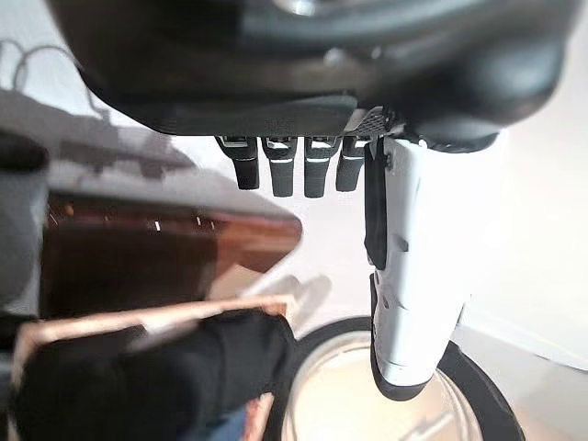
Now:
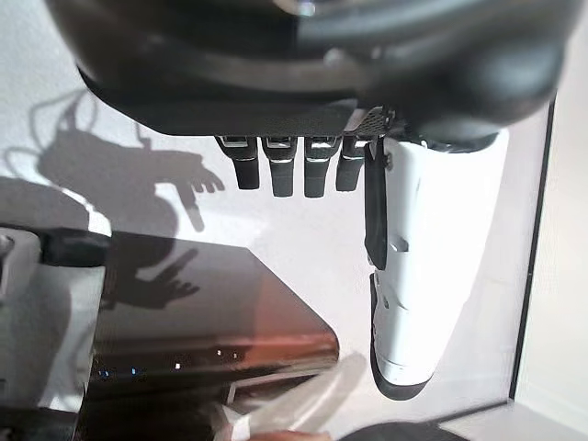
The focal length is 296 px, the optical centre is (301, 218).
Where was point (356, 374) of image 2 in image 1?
[323, 295]
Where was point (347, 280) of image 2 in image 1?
[317, 207]
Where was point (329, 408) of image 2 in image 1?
[298, 324]
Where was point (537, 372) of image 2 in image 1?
[484, 300]
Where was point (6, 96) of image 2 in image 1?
out of view
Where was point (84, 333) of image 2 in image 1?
hidden
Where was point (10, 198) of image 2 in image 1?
out of view
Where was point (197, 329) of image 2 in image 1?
[164, 198]
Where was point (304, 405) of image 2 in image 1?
hidden
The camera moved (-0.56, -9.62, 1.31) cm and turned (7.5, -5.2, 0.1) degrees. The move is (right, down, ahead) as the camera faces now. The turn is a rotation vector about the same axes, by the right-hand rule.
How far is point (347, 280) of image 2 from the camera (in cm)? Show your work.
In image 1: (317, 207)
Lens distortion: small
With the camera's turn undone = (317, 207) rotated by (-7.5, 5.2, -0.1) degrees = (344, 246)
Parallax in y = 246 - 280 = -34 px
Pixels from centre = 246 - 218 = 28 px
Depth = (focal length * move down - pixels from centre * move ahead) / parallax = (296 * (-9.62) - 28 * 1.31) / (-34) = (-2847.52 - 36.68) / (-34) = -2884.2 / (-34) = 84.8 cm
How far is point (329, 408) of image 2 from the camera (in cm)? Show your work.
In image 1: (298, 324)
Lens distortion: small
With the camera's turn undone = (298, 324) rotated by (-7.5, 5.2, -0.1) degrees = (326, 371)
Parallax in y = 371 - 408 = -37 px
Pixels from centre = 371 - 218 = 153 px
Depth = (focal length * move down - pixels from centre * move ahead) / parallax = (296 * (-9.62) - 153 * 1.31) / (-37) = (-2847.52 - 200.43) / (-37) = -3047.95 / (-37) = 82.4 cm
